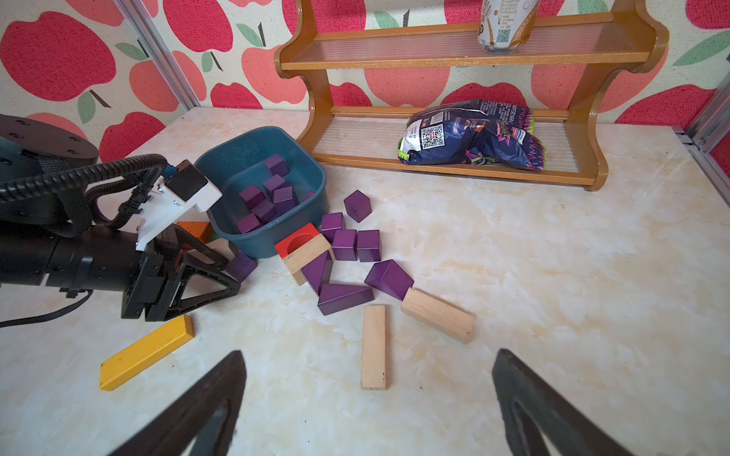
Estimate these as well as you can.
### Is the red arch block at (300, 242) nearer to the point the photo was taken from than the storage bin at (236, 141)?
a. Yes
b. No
a

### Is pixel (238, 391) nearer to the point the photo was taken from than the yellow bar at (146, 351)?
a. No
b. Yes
b

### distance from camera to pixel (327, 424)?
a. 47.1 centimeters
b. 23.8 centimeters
b

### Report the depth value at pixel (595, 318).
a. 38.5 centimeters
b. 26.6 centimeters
b

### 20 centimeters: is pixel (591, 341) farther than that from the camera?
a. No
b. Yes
b

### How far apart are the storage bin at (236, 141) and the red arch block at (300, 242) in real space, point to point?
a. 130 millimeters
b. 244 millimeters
b

